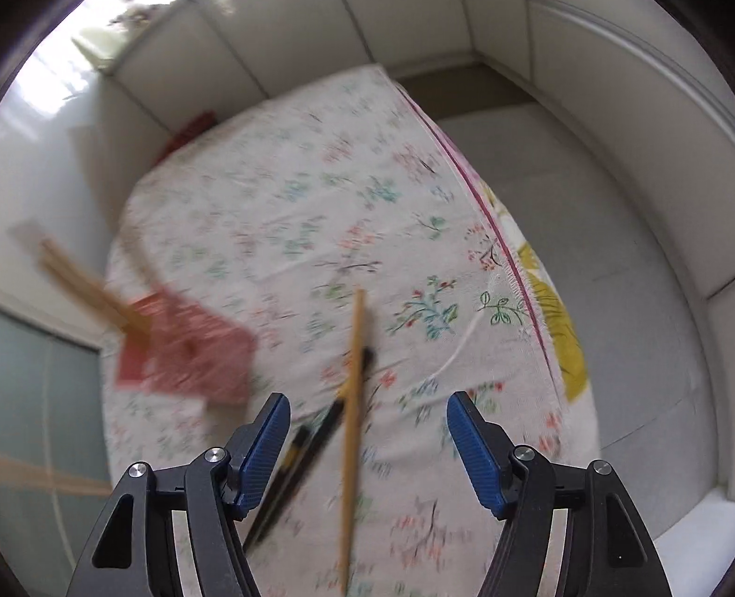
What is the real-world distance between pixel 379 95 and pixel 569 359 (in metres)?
0.37

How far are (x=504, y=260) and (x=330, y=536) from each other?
0.738ft

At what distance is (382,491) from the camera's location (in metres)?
0.15

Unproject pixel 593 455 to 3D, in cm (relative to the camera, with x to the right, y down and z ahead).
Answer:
(13.6, 9.0, 11.3)

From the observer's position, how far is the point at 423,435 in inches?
6.20

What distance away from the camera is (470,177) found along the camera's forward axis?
8.64 inches

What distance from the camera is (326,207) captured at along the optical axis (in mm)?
261

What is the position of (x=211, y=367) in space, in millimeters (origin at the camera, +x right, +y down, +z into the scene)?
(-113, 48, 183)

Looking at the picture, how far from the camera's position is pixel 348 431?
17.1cm

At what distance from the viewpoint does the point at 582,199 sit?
19.06 inches

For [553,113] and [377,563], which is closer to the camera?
[377,563]

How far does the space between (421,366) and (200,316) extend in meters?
0.16

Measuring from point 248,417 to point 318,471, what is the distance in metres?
0.08

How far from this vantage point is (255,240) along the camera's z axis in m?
0.28

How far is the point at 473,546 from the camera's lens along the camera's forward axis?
0.12 meters

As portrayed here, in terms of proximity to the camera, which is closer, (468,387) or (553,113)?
(468,387)

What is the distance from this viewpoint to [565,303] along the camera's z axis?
1.404 ft

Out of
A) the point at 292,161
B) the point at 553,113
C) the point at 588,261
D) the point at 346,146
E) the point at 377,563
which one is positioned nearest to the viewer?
the point at 377,563

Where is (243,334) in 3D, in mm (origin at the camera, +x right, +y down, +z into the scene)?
(-103, 29, 223)

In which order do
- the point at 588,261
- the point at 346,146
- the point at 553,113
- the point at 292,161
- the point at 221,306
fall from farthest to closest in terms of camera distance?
1. the point at 553,113
2. the point at 588,261
3. the point at 292,161
4. the point at 346,146
5. the point at 221,306

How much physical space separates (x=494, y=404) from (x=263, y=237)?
0.833 feet

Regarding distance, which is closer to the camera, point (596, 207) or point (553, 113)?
point (596, 207)

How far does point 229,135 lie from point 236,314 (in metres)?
0.38
